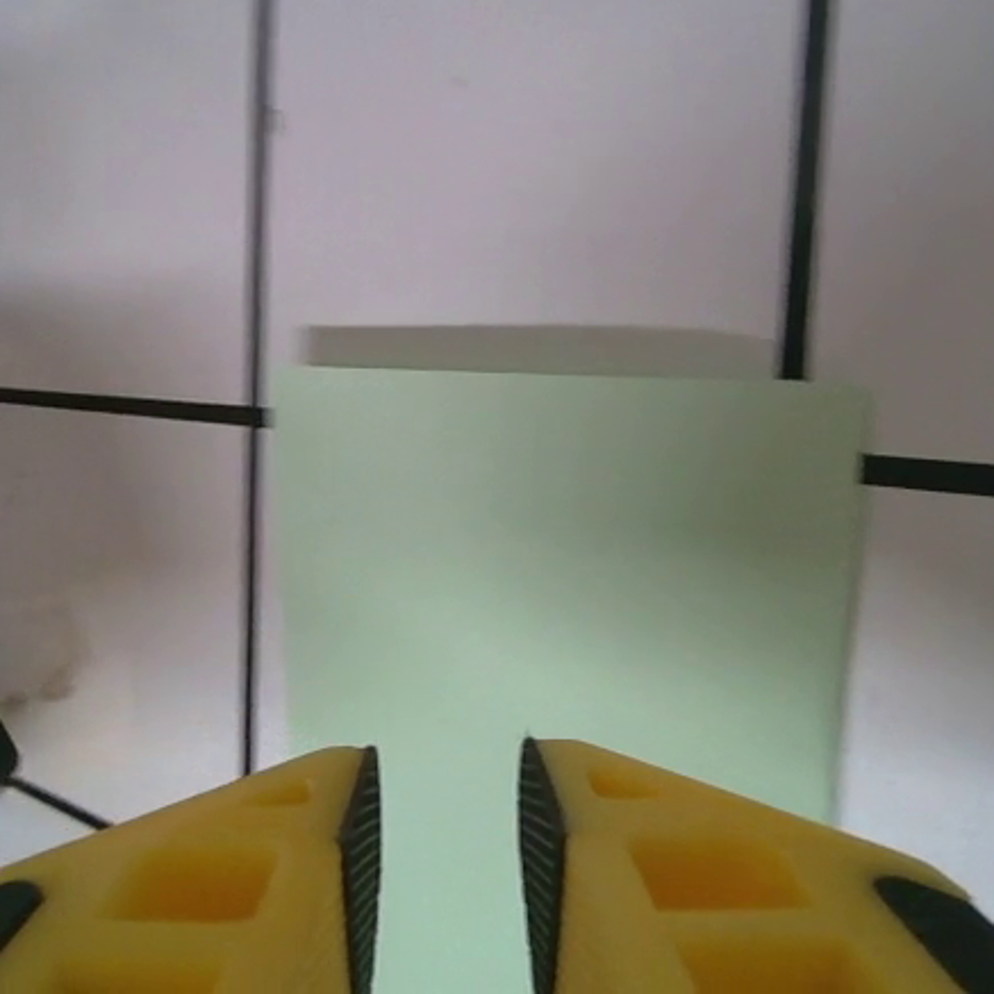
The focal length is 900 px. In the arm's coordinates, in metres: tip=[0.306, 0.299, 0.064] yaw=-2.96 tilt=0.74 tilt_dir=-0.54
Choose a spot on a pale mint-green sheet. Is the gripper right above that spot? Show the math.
Pale mint-green sheet: at (610, 562)
Where the gripper would land: (643, 681)
Offset right in the picture ≈ -0.005 m
Offset up in the picture ≈ 0.017 m
Picture right, in the arm's axes = (cos(yaw), sin(yaw)) = (cos(-2.96), sin(-2.96)) = (-0.984, -0.181)
Picture up, in the arm's axes = (-sin(yaw), cos(yaw)) = (0.181, -0.984)
Move = offset right × picture right + offset up × picture up = -0.005 × (-0.984, -0.181) + 0.017 × (0.181, -0.984) = (0.008, -0.016) m
Goal = tip + move = (0.306, 0.299) + (0.008, -0.016) = (0.314, 0.283) m
Length of the move = √(0.008² + (-0.016)²) = 0.018 m
Lined up (within 0.02 m)? 0.018 < 0.02, so yes
